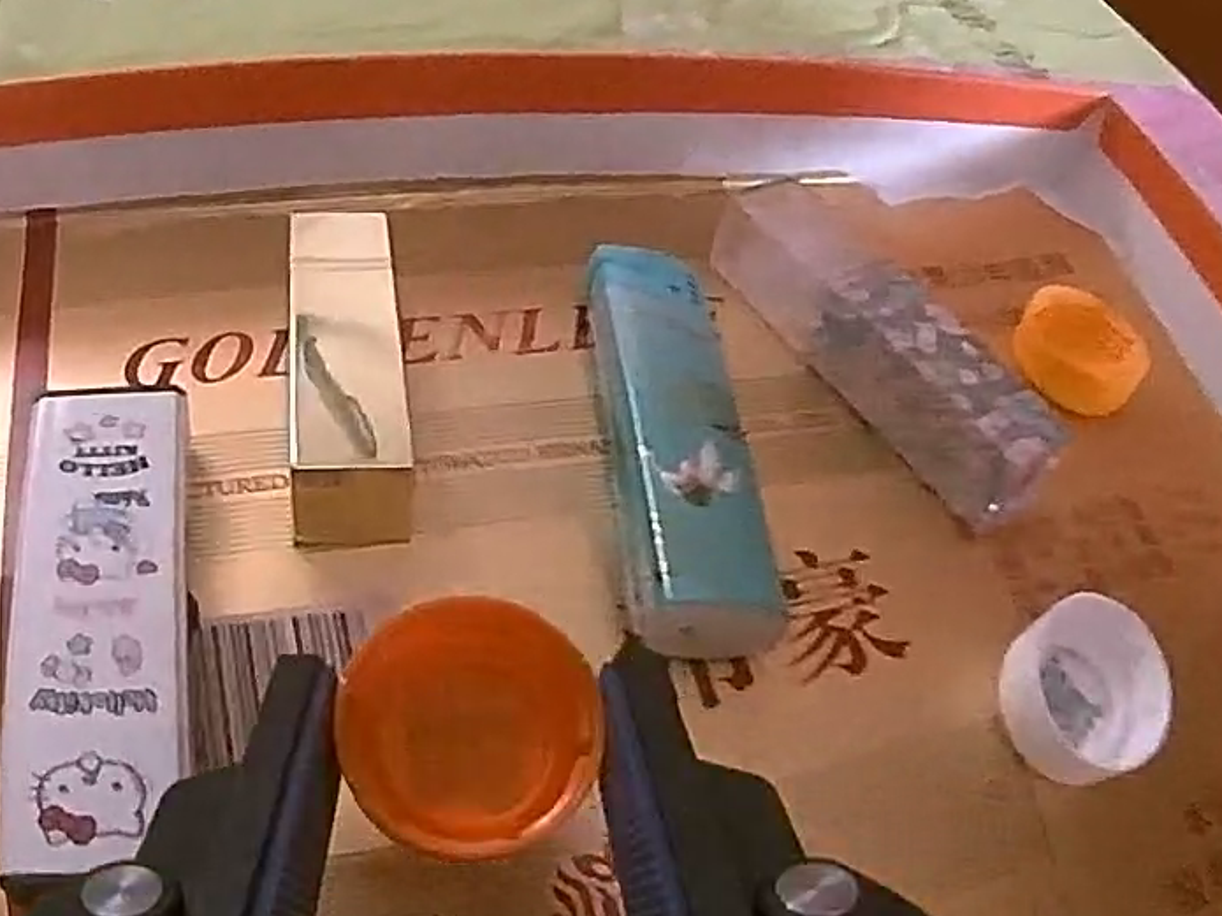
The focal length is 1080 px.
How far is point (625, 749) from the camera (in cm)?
10.4
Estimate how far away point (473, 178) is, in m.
0.222
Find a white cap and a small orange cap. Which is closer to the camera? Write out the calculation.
White cap: pixel (1083, 681), depth: about 15.4 cm
Small orange cap: pixel (468, 712), depth: about 12.3 cm
Comparison: 12.3 < 15.4
Closer to the camera: small orange cap
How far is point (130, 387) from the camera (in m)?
0.180
